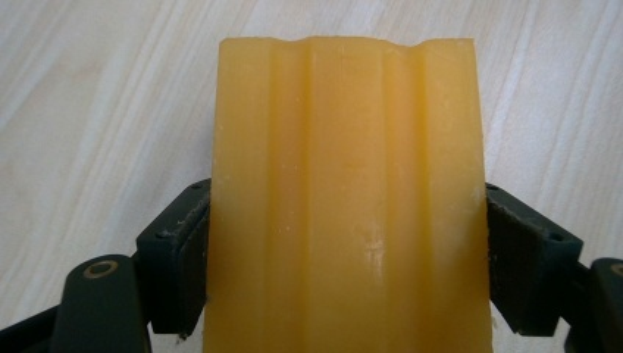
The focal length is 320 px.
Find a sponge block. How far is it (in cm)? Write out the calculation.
Position in the image: (346, 199)
Opposite edges: (210, 194), (484, 194)
Size in the image = 484 - 210 = 274 px
True size ≈ 6.5 cm
Distance from the camera = focal length × true size / size in the image = 320 × 6.5 / 274 = 7.6 cm
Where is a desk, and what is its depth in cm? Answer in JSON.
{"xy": [96, 94], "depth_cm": 12.9}
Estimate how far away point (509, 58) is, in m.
0.121
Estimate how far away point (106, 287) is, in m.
0.058
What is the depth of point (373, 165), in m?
0.073
